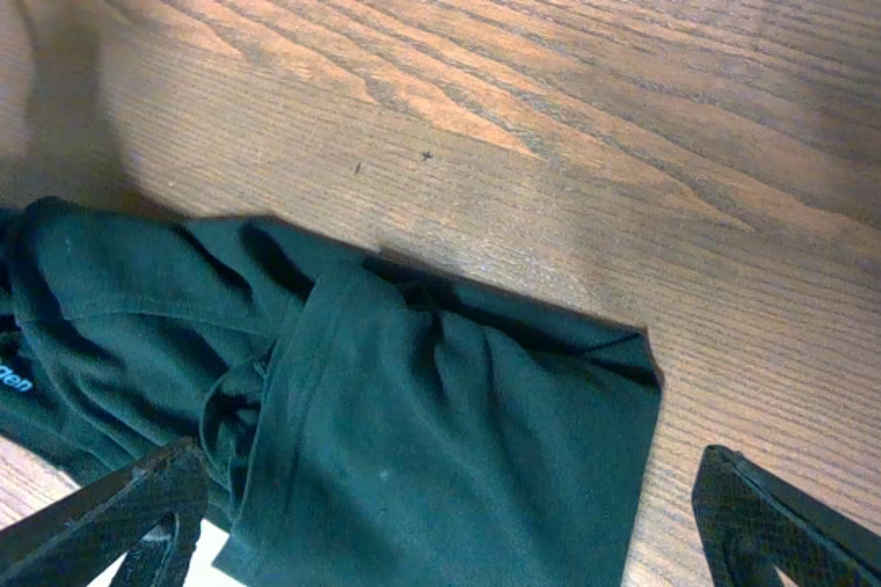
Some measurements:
Q: Which direction and how far sideways to align the fingertips with the dark garment @ (x=420, y=414)?
A: Left by 0.015 meters
Q: Along the approach vector, what's the offset from the TCP to the dark garment @ (x=420, y=414)?
A: 0.124 meters
